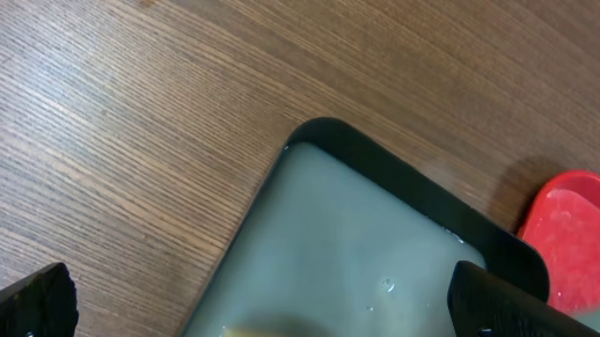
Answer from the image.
- How far are the gripper fingertips from the red tray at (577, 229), in millimeters? A rough figure will do. Format: JSON
- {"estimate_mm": 308}
